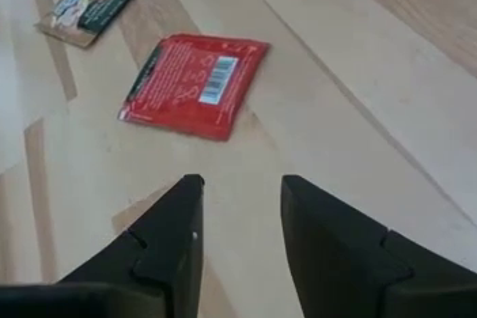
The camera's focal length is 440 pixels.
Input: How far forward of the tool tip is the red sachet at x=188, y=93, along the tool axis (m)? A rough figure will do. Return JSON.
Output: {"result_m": 0.14}
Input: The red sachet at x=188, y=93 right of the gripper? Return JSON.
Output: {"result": false}
